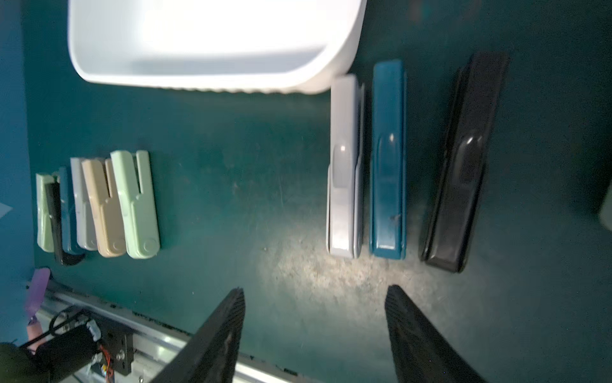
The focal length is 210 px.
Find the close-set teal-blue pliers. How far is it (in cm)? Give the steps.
Location: (387, 159)
Edge pixels: (371, 159), (405, 159)
Span in pixels = 405 - 371 = 34 px
Actual span ≈ 2.4 cm
Distance = focal length × actual span / span in pixels = 210 × 2.4 / 34 = 14.8 cm
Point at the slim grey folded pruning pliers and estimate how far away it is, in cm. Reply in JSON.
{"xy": [344, 166], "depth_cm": 17.9}
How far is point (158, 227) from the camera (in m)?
0.313
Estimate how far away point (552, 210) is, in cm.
15.2
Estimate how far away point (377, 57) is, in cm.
19.2
